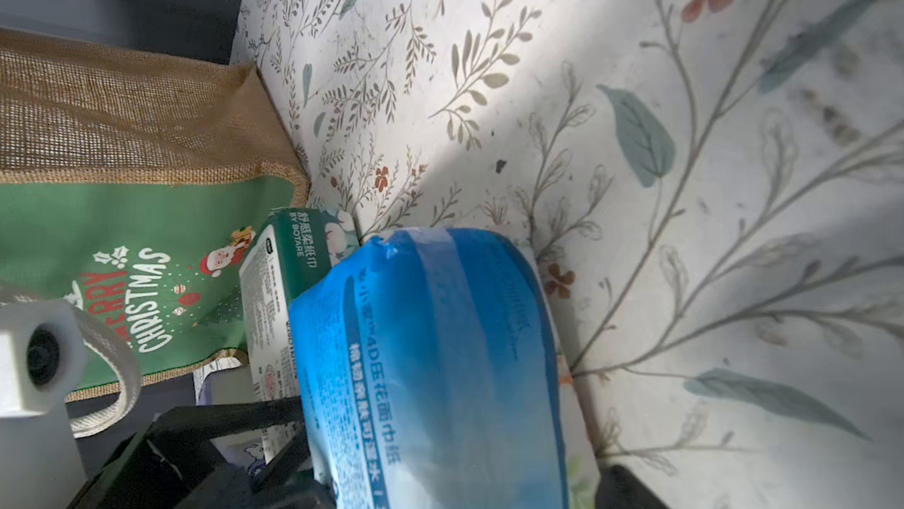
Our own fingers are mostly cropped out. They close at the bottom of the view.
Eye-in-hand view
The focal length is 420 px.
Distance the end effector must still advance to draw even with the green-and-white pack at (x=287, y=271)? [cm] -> Approximately 13.0 cm.
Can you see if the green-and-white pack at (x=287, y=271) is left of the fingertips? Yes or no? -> Yes.
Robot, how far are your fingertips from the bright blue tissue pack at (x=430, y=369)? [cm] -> Approximately 2.6 cm.
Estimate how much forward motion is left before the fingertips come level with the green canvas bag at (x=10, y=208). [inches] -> Approximately 6.4 in.
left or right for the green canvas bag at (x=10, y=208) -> Left.
